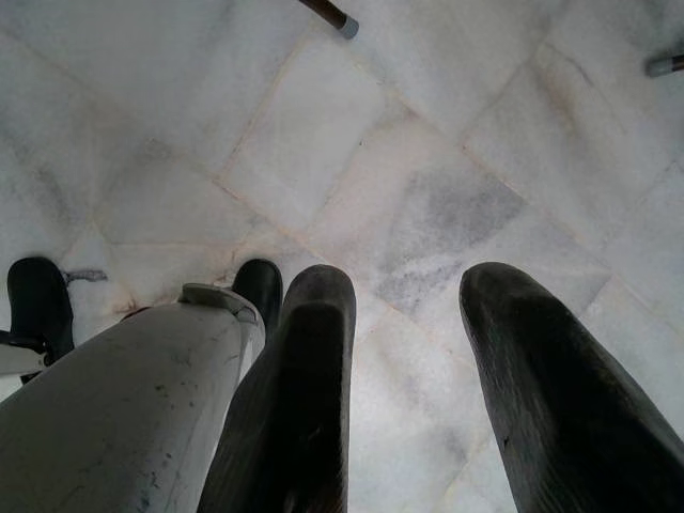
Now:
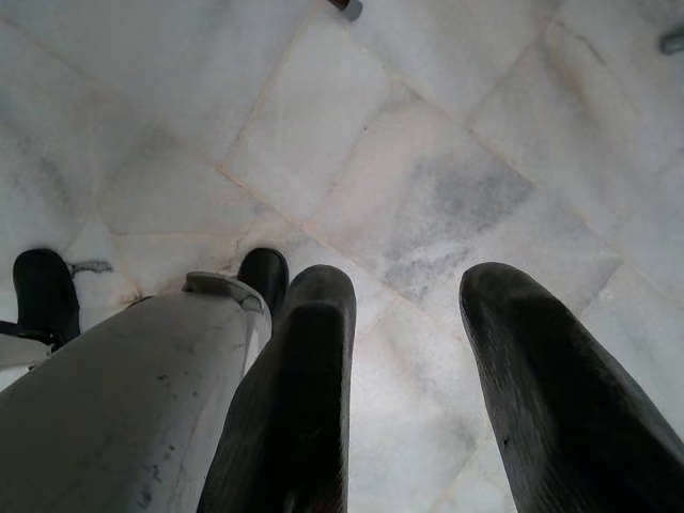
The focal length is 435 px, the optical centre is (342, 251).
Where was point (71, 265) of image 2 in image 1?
[65, 274]
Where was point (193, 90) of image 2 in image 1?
[192, 103]
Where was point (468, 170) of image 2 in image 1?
[461, 185]
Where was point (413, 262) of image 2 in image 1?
[405, 275]
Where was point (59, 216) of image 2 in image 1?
[54, 225]
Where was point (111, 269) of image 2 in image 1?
[106, 278]
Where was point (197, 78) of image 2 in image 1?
[195, 91]
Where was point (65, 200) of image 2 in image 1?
[61, 209]
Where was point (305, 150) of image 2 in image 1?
[301, 163]
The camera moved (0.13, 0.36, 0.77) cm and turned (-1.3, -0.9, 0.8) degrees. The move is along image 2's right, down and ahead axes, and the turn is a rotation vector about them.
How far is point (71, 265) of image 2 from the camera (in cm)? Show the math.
In image 1: (65, 274)
Lens distortion: small
Without the rotation = (65, 274) rotated by (1.3, 0.9, -0.8) degrees = (75, 268)
Parallax in x = 75 - 71 = 4 px, too small to triangulate
Depth by eye ≈ 60.3 cm
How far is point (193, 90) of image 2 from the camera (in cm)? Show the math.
In image 1: (192, 103)
Lens distortion: small
Without the rotation = (192, 103) rotated by (1.3, 0.9, -0.8) degrees = (196, 95)
Parallax in y = 95 - 90 = 5 px, too small to triangulate
Depth by eye ≈ 59.0 cm
